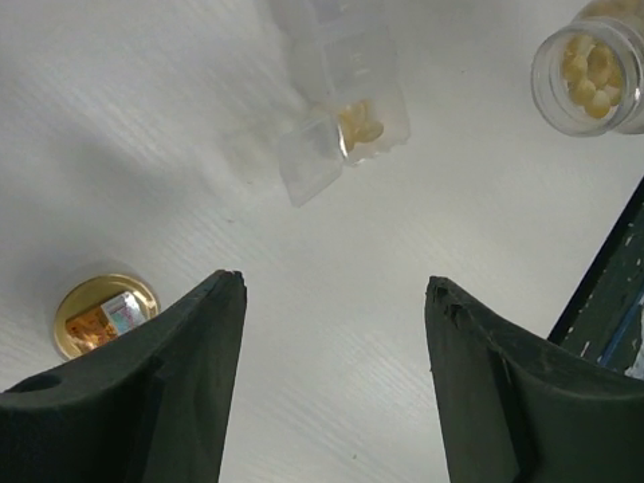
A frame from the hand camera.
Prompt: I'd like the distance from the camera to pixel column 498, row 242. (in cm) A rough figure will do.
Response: Looks like 33cm.

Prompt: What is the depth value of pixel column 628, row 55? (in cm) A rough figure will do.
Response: That's 15cm.

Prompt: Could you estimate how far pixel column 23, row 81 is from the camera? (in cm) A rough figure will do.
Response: That's 18cm.

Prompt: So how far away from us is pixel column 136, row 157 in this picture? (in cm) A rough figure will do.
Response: About 21cm from the camera.

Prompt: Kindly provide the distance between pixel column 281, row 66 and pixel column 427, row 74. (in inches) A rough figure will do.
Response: It comes to 3in.

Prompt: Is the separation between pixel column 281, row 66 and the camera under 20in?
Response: yes

